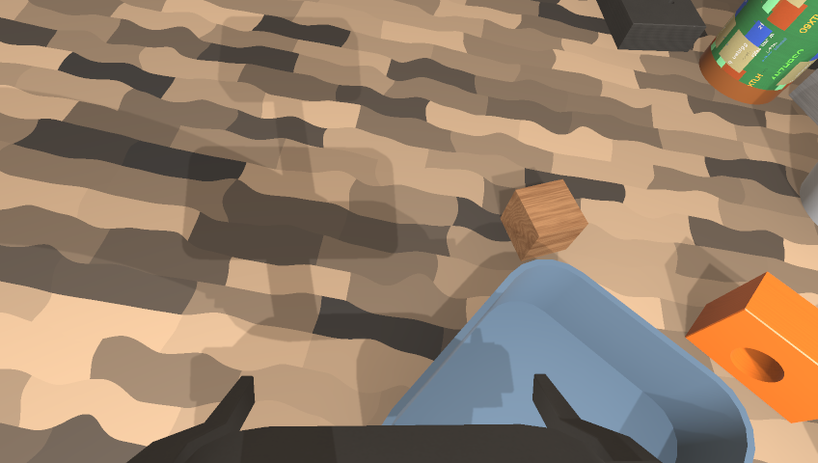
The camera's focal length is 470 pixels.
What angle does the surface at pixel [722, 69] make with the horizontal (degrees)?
89
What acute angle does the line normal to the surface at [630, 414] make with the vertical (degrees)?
0
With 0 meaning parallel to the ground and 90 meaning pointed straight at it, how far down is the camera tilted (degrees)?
60
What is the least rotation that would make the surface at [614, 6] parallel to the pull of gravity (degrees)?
0
